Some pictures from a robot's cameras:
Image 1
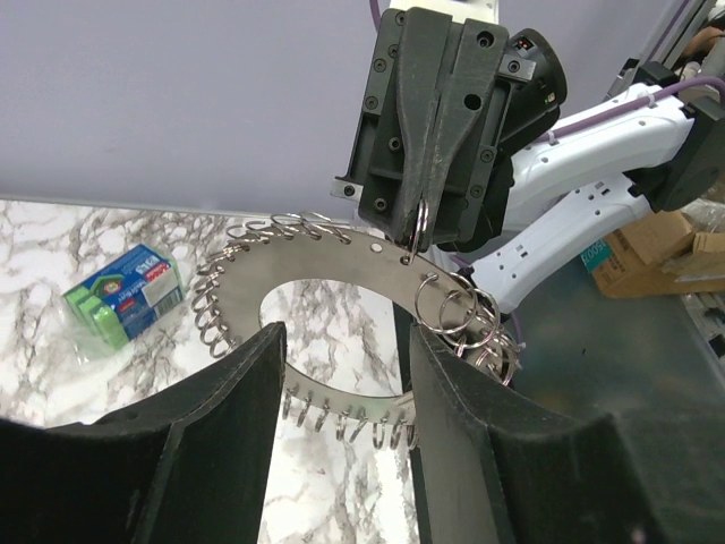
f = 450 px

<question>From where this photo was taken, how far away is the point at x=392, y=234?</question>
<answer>Depth: 16.8 cm.</answer>
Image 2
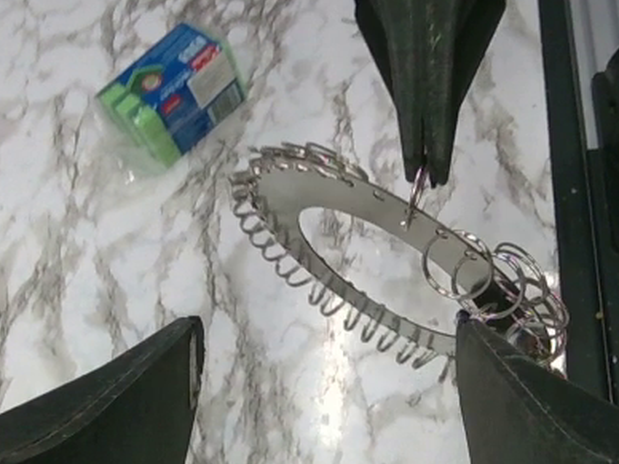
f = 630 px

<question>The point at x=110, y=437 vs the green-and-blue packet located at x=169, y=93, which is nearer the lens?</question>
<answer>The point at x=110, y=437 is the nearer one.</answer>
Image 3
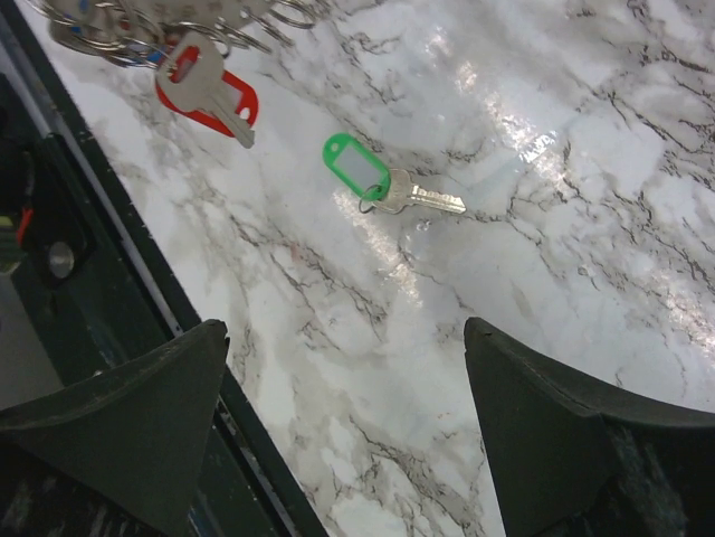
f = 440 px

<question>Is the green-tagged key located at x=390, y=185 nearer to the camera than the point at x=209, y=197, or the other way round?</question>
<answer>The green-tagged key located at x=390, y=185 sits closer.</answer>
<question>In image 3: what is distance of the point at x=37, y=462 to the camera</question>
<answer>Close to 6.2 cm.</answer>
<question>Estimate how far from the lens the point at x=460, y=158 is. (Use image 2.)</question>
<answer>59.9 cm.</answer>
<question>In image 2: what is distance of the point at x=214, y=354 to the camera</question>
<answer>I'd say 54.3 cm.</answer>
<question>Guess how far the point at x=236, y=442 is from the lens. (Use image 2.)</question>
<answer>Its depth is about 50.5 cm.</answer>
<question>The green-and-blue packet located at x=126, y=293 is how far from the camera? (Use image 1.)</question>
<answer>Roughly 54.2 cm from the viewpoint.</answer>
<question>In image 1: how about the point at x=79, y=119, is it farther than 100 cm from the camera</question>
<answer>no</answer>
